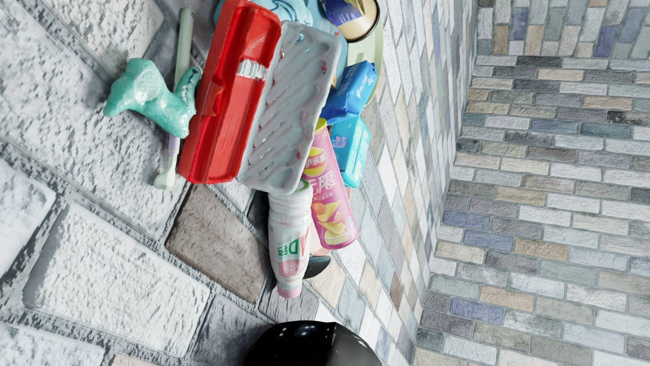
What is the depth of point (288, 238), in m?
0.697
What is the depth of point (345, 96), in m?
0.775
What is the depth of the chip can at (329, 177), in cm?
75.5
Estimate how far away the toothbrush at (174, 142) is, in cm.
47.9
